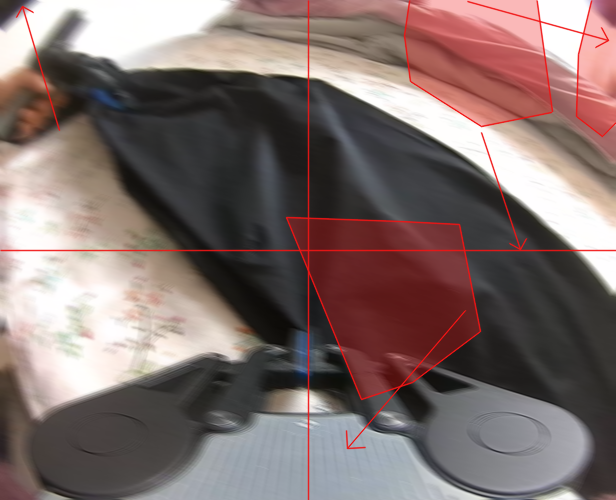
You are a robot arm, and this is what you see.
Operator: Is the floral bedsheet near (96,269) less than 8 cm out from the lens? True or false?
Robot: False
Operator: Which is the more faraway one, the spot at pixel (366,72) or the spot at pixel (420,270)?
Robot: The spot at pixel (366,72)
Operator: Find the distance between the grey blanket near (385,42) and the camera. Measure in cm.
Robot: Roughly 50.1 cm
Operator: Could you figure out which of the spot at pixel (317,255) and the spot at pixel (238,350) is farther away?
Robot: The spot at pixel (317,255)
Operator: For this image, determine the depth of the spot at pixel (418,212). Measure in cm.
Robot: Roughly 21.9 cm
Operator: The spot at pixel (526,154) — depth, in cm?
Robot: Roughly 34.2 cm
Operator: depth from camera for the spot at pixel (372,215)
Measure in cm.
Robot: Roughly 20.6 cm
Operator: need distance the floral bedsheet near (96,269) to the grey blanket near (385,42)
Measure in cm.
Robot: Roughly 70.6 cm
